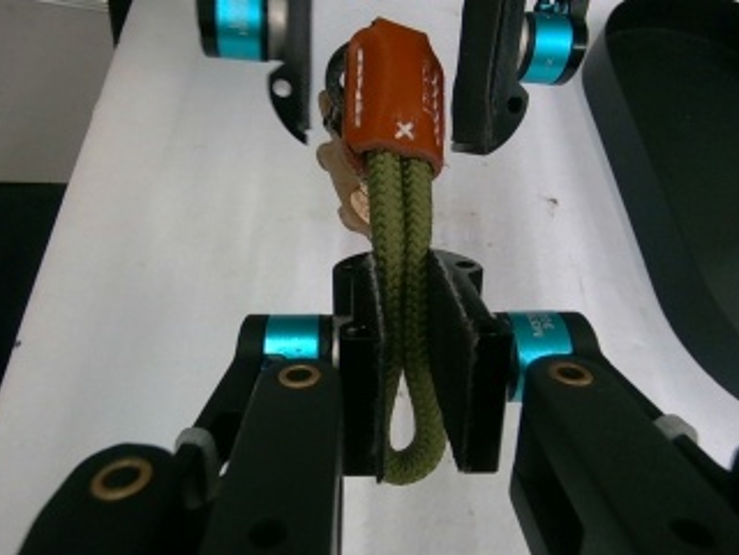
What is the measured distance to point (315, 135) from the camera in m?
0.28

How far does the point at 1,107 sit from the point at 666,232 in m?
1.30

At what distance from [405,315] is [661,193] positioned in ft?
0.74

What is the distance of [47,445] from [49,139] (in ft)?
3.54

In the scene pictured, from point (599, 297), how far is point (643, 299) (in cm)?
2.4

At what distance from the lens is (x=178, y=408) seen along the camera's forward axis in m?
0.20

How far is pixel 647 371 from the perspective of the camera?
0.797ft

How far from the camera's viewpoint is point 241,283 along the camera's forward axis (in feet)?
0.77

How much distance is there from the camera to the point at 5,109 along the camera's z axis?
106.1 cm

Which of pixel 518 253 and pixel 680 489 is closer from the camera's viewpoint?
pixel 680 489

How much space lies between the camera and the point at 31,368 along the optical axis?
202 millimetres

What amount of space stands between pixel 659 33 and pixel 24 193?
0.52 metres

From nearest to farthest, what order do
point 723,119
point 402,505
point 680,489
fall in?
point 680,489, point 402,505, point 723,119

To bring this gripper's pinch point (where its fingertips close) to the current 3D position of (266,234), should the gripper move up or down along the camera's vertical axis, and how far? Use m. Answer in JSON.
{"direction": "up", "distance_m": 0.028}

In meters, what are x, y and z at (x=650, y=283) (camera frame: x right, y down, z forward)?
(0.147, 0.003, 0.268)

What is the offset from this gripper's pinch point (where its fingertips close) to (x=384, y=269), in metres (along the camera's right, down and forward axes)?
(-0.002, -0.008, -0.022)

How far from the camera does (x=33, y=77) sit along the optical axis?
111.5 centimetres

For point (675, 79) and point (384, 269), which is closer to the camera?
point (384, 269)

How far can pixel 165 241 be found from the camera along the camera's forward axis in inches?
9.40

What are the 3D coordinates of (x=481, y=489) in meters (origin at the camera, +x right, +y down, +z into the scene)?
(0.045, 0.086, 0.206)

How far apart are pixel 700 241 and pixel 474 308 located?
272 millimetres

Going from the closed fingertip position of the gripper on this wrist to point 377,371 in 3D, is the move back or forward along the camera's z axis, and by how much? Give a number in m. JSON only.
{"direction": "back", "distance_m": 0.040}

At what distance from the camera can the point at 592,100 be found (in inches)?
12.73

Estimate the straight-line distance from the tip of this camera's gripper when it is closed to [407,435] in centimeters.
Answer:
11.7

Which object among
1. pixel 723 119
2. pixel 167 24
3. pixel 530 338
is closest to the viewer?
pixel 530 338

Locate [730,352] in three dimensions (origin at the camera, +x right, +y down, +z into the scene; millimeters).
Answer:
(164, 34, 233)

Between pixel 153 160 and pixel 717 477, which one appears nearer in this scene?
pixel 717 477
